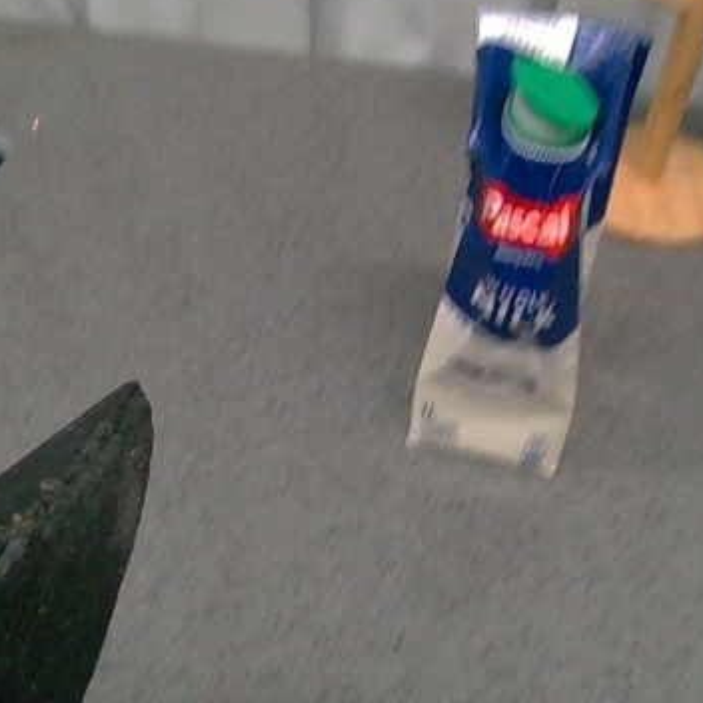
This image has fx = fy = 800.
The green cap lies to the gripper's right.
